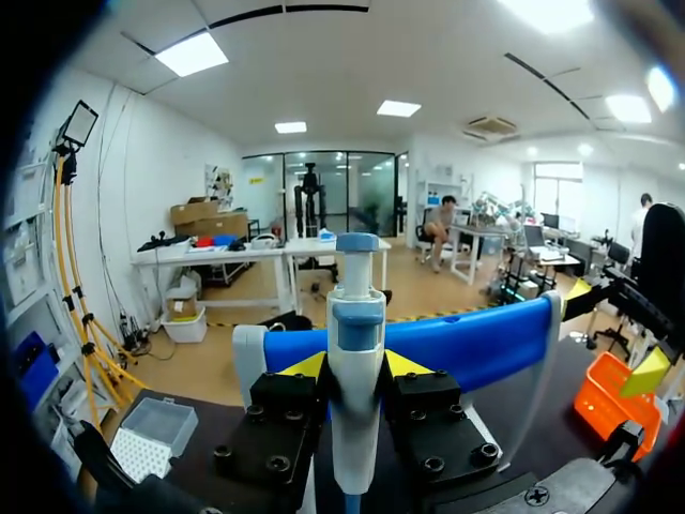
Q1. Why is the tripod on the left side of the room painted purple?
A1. The tripod on the left isn't purple; its legs are yellow-orange.

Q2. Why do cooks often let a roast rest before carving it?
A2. Resting helps the meat hold on to more of its juices when it's cut.

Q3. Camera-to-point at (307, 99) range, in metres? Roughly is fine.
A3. 2.6

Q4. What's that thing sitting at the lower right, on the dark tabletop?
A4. It's a bright orange plastic basket.

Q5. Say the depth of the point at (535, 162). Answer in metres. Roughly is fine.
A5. 4.1

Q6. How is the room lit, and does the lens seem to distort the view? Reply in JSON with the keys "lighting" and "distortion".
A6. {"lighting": "bright, from ceiling light panels", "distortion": "strong wide-angle curving with dark corners"}

